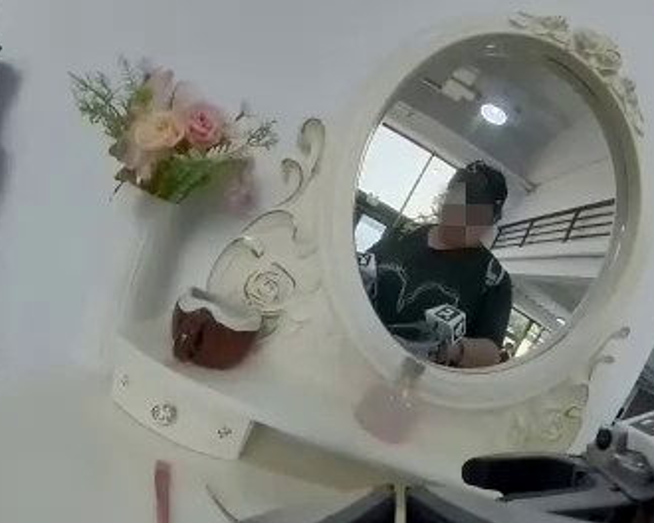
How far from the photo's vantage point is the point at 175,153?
0.284m

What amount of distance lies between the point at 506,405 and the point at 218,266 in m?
0.468

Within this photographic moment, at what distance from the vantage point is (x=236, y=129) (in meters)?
0.311

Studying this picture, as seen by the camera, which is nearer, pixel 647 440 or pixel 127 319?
pixel 647 440

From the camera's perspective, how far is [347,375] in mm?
397

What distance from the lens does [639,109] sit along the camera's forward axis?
35.9cm

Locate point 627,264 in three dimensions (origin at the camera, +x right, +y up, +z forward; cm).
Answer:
(49.6, 2.7, 35.5)

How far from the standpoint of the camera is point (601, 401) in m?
0.362

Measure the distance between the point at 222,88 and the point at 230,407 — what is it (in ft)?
1.376

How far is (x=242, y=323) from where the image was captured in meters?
0.320

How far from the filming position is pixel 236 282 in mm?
399

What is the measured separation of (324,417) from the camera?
0.321m

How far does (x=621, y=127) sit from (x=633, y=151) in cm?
4.9

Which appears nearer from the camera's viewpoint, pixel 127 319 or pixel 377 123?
pixel 127 319

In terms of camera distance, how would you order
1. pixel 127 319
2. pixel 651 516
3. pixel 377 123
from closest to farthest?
1. pixel 651 516
2. pixel 127 319
3. pixel 377 123

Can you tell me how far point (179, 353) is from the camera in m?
0.271

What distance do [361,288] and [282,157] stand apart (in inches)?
7.97

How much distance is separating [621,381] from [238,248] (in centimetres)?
72.0

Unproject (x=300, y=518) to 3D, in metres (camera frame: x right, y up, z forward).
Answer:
(-0.012, -0.071, 0.067)

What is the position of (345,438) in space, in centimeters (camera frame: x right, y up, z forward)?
(1.4, -19.3, 29.0)

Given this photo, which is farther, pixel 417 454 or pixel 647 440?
pixel 417 454

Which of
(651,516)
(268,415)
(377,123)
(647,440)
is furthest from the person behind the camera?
(377,123)

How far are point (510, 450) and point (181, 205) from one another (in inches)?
24.78
